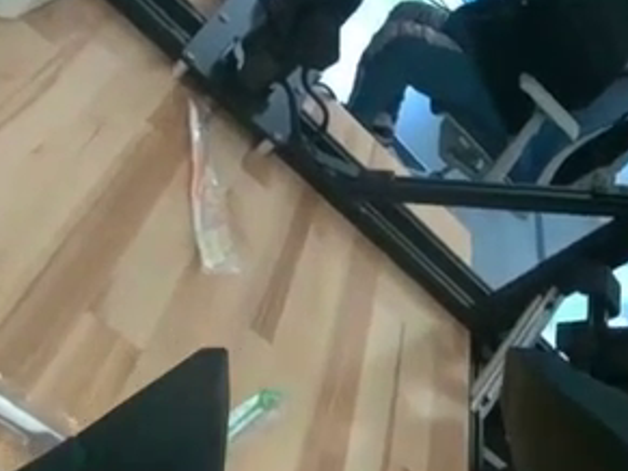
[request] How far is the seated person near 594,1 from me, looking through this camera?
[reply] Approx. 201 cm
[request] How far is the spot at pixel 594,104 from me, looking through this camera?
[reply] Approx. 218 cm
[request] How far is the spot at pixel 63,33 from me, looking through this camera?
[reply] Approx. 56 cm
